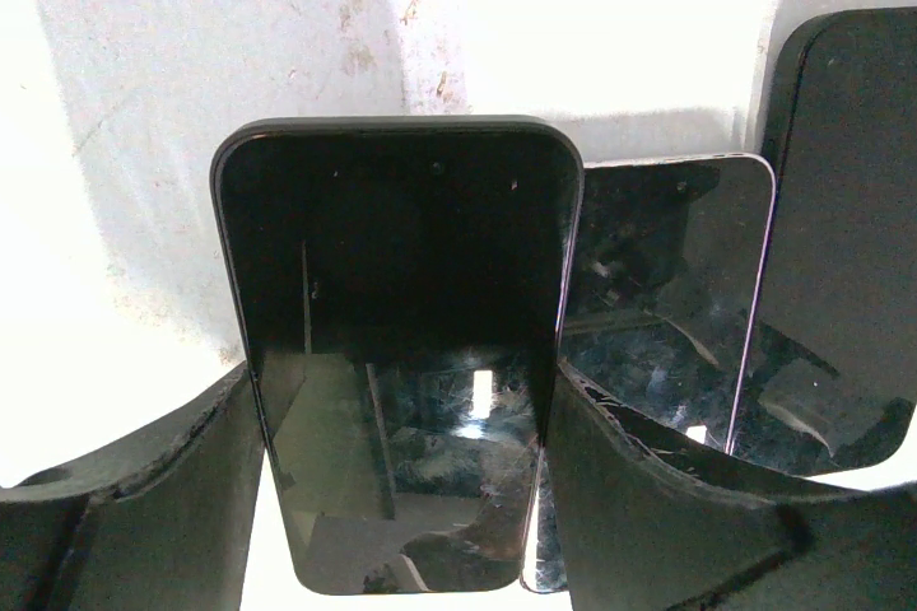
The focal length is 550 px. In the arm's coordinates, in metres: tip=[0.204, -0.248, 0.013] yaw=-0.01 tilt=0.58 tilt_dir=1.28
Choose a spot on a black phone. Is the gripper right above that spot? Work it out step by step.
Black phone: at (860, 127)
Going straight down, the gripper lands at: (411, 371)
Gap right in the picture ≈ 0.124 m
Gap up in the picture ≈ 0.063 m
Picture right, in the arm's axes = (cos(yaw), sin(yaw)) = (cos(-0.01), sin(-0.01)) = (1.000, -0.010)
Picture up, in the arm's axes = (-sin(yaw), cos(yaw)) = (0.010, 1.000)
Move = gap right · picture right + gap up · picture up = 0.124 · (1.000, -0.010) + 0.063 · (0.010, 1.000) = (0.125, 0.062) m
New position = tip + move = (0.204, -0.248) + (0.125, 0.062) = (0.329, -0.186) m
Distance to move = √(0.125² + 0.062²) = 0.140 m
Lined up (within 0.02 m)? 0.140 ≥ 0.02, so no
